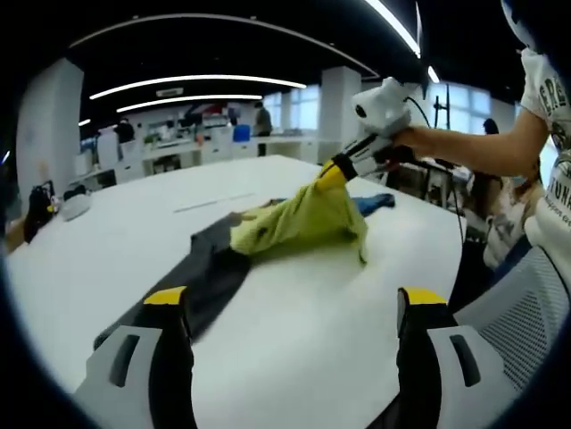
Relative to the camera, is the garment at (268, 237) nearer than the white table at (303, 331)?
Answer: No
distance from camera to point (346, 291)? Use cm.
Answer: That's 24.3 cm.
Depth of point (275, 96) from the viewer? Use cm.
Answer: Close to 546.4 cm.
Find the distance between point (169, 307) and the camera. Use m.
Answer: I'd say 0.069 m.
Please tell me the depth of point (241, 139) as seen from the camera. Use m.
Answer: It's about 2.724 m away.
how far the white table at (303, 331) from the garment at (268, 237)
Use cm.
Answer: 16.3 cm
